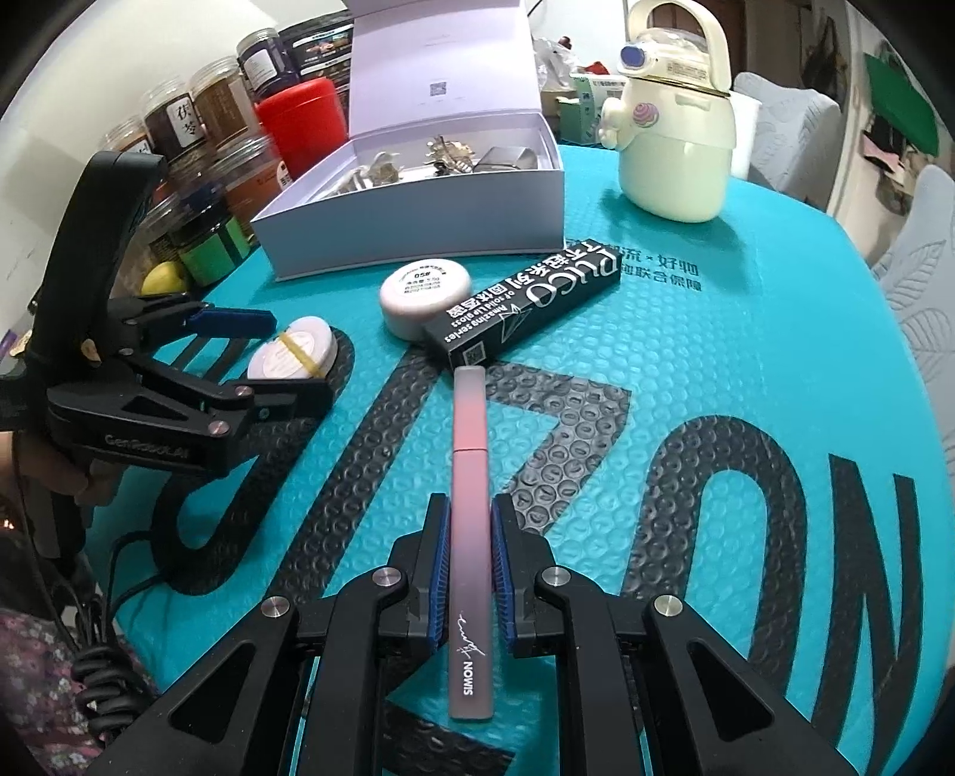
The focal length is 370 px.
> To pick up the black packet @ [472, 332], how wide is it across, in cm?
3.0 cm.
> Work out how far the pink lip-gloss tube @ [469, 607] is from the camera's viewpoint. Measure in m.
0.097 m.
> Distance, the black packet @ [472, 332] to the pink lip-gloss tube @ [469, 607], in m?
0.108 m.
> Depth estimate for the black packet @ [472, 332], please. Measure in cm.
15.6 cm.
